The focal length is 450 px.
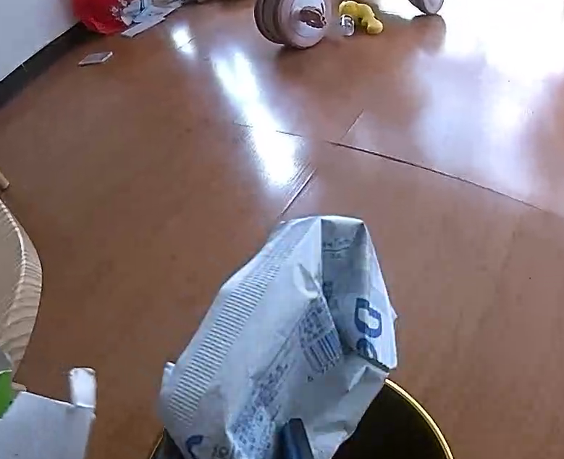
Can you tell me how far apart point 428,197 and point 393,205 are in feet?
0.224

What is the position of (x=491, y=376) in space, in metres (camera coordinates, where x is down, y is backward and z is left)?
(0.184, -0.534, -0.291)

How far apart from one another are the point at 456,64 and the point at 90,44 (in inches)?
62.89

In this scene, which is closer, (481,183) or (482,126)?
(481,183)

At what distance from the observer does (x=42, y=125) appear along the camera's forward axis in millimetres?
1367

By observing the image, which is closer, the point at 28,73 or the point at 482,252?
the point at 482,252

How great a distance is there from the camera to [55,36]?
70.39 inches

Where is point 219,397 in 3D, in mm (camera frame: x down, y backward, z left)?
(35, -89, 13)

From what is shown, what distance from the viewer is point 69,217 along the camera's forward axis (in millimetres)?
959

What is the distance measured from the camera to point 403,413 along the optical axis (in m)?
0.303

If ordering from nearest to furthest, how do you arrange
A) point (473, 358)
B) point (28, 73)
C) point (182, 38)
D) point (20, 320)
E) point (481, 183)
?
1. point (20, 320)
2. point (473, 358)
3. point (481, 183)
4. point (182, 38)
5. point (28, 73)

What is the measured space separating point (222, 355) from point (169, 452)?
0.026m

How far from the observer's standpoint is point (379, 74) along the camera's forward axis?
1.097m

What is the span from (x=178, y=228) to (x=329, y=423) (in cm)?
76.6

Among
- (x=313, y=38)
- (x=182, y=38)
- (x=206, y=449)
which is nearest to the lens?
(x=206, y=449)

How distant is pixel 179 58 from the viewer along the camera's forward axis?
1427mm

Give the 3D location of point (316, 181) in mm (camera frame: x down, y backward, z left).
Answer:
(-93, -855, -67)

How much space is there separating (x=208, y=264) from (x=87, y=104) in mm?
935

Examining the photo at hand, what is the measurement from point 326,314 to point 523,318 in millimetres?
592

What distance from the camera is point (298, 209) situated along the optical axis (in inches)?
31.99

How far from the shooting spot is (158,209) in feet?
2.941

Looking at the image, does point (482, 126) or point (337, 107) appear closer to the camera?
point (482, 126)

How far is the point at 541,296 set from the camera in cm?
60.2
